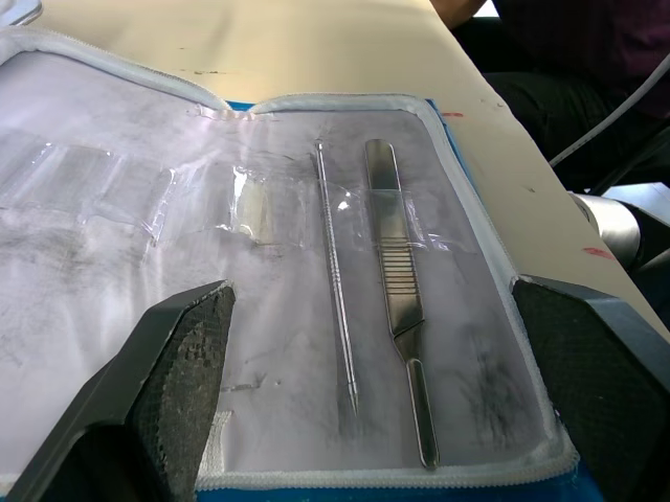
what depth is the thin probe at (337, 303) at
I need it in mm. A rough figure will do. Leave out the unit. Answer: 106
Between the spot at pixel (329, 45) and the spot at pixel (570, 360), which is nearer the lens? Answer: spot at pixel (570, 360)
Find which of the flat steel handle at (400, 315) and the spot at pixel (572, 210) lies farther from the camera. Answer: spot at pixel (572, 210)
